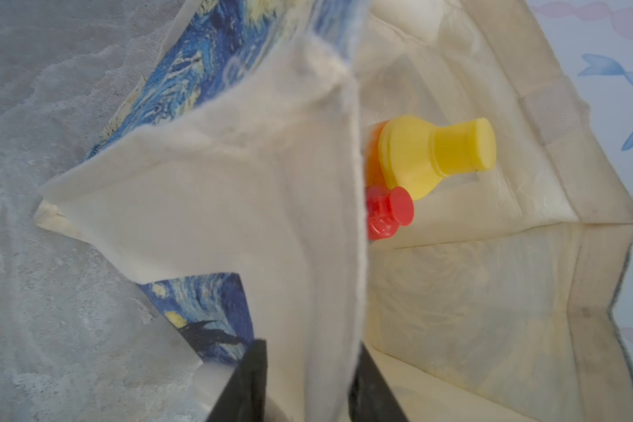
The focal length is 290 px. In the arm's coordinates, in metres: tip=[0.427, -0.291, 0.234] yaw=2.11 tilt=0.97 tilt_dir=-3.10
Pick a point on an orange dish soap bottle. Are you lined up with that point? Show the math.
Orange dish soap bottle: at (434, 152)
Going straight down, the gripper lands at: (168, 316)
Error right in the image ≈ 0.085 m
Error up in the image ≈ 0.087 m
Image right, in the arm's axes = (cos(yaw), sin(yaw)) = (cos(2.11), sin(2.11)) = (-0.513, 0.858)
Image up, in the arm's axes = (-sin(yaw), cos(yaw)) = (-0.858, -0.513)
Move = error right · image right + error up · image up = 0.085 · (-0.513, 0.858) + 0.087 · (-0.858, -0.513) = (-0.118, 0.028) m
New position = tip + move = (0.427, -0.291) + (-0.118, 0.028) = (0.309, -0.263) m
Length of the move = √((-0.118)² + 0.028²) = 0.121 m
Lined up (within 0.02 m)? 0.121 ≥ 0.02, so no
